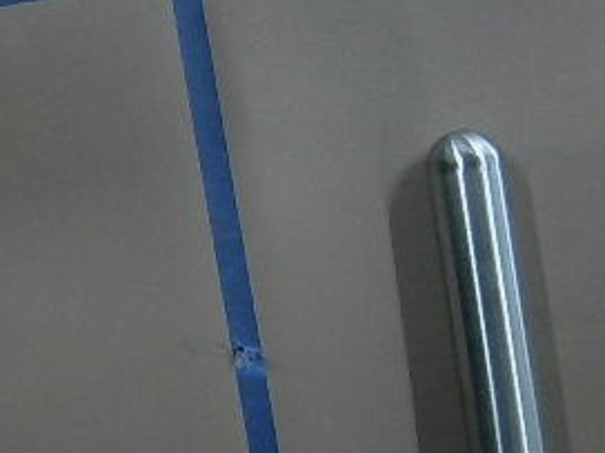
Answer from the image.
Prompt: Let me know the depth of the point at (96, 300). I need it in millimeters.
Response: It's roughly 339 millimeters from the lens.

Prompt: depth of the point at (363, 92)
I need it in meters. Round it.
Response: 0.35 meters or so.

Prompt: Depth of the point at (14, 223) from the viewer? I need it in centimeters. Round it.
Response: Depth: 33 centimeters.

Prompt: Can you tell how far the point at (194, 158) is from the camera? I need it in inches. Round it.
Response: I'd say 13 inches.

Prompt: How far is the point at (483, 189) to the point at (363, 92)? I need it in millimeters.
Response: Roughly 49 millimeters.

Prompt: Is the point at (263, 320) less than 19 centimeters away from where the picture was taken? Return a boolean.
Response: False

